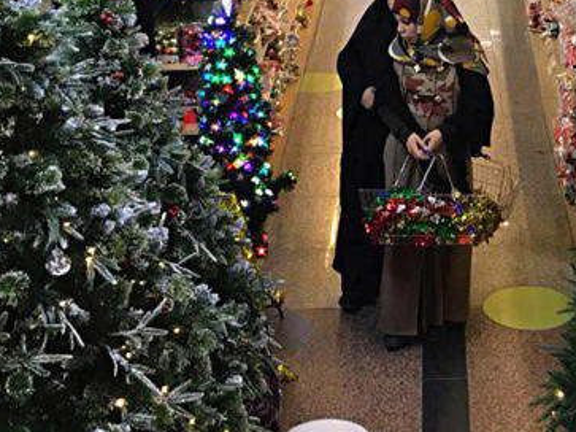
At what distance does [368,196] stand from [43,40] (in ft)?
7.21

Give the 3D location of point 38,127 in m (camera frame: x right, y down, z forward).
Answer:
(-0.56, -0.20, 3.04)

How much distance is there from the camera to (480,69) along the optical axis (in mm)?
5163

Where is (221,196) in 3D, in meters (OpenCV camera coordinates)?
(-0.21, -0.07, 4.33)

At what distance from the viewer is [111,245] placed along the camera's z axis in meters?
3.10

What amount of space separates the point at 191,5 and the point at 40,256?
3108 millimetres

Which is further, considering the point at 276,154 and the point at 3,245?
the point at 276,154

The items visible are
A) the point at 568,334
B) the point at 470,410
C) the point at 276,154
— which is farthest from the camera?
the point at 276,154

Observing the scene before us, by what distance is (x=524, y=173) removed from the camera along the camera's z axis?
6.99 meters

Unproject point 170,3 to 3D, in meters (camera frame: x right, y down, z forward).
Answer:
(-0.53, -0.96, 5.96)

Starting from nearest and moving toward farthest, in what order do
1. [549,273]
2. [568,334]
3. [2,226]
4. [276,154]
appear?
[2,226]
[568,334]
[549,273]
[276,154]

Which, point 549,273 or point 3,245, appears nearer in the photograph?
point 3,245

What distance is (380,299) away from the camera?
18.0 feet

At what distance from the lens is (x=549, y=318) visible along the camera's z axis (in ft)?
18.3

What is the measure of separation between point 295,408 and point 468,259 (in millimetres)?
946

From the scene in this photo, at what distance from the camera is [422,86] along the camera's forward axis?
5.14 meters

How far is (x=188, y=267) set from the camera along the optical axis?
4.02 metres

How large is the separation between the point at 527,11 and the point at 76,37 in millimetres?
6017

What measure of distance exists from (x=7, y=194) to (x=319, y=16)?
22.7ft

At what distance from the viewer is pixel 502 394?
16.6 feet

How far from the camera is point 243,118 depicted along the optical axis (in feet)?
17.0

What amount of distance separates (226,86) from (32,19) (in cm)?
225

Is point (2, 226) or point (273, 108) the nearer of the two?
point (2, 226)
